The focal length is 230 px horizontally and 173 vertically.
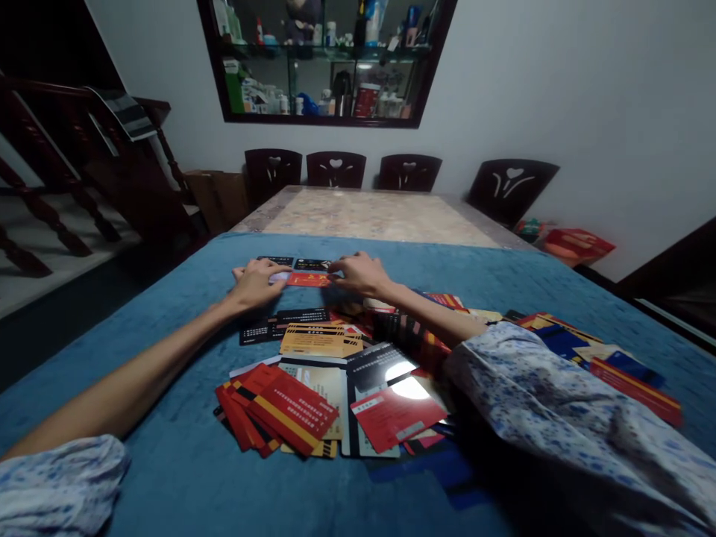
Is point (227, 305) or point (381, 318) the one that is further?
point (381, 318)

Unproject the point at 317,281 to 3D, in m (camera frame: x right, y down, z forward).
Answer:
(-0.085, 0.037, 0.470)

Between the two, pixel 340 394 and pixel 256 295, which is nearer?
pixel 340 394

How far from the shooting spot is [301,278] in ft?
1.552

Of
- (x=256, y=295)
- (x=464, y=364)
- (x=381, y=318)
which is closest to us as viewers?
(x=464, y=364)

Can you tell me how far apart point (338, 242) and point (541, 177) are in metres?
1.595

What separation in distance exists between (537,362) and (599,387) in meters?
0.038

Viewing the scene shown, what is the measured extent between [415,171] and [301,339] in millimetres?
1801

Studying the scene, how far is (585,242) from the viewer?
190.7 centimetres

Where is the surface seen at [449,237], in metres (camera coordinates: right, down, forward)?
(0.276, -0.129, 0.789)

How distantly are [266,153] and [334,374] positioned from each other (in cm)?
190.4

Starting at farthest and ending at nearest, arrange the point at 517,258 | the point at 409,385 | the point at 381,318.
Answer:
1. the point at 517,258
2. the point at 381,318
3. the point at 409,385

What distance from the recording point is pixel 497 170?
1.710 meters

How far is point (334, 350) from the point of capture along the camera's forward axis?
0.313m

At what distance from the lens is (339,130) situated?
156.9 centimetres

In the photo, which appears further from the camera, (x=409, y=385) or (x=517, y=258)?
(x=517, y=258)

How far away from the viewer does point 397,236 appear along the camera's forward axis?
0.749m

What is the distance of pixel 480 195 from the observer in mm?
1790

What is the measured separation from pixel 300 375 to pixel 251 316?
5.97 inches

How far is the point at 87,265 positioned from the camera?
3.113ft

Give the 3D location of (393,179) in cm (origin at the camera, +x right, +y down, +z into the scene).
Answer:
(23.4, -83.6, 172.3)

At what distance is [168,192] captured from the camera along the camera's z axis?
1169 millimetres

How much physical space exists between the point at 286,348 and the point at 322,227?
1.807 feet
